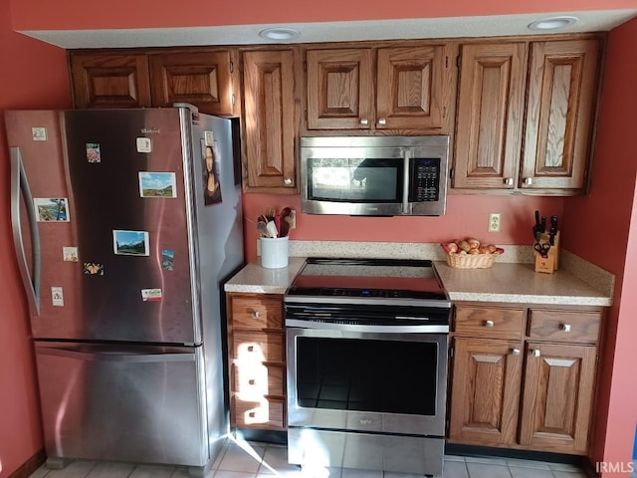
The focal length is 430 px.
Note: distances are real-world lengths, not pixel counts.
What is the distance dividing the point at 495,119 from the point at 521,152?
215 millimetres

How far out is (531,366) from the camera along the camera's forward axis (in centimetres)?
203

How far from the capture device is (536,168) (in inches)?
85.4

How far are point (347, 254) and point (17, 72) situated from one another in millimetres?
1902

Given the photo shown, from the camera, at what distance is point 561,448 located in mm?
2084

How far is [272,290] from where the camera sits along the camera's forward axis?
212 cm

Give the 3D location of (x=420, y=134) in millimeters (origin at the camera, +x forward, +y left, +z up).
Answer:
(2201, -521, 531)

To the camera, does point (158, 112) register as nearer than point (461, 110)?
Yes

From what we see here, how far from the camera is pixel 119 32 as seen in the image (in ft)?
6.52

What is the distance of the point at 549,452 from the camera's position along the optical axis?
217 centimetres

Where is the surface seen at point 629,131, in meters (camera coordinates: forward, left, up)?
(1.82, -1.31, 0.45)

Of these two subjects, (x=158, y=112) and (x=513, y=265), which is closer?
(x=158, y=112)

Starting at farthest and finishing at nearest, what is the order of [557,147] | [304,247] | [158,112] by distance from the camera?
[304,247], [557,147], [158,112]

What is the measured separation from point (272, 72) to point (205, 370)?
1.54 meters

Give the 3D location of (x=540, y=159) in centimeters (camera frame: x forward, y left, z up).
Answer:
(216, -111, 40)

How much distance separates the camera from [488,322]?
2.01 metres

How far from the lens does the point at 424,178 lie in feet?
7.13

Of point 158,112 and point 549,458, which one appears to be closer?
point 158,112

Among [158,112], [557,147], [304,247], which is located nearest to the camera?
[158,112]

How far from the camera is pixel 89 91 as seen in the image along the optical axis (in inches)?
91.5

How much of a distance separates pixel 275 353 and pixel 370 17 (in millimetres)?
1621

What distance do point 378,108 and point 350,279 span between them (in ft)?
2.92

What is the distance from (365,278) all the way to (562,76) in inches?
53.9
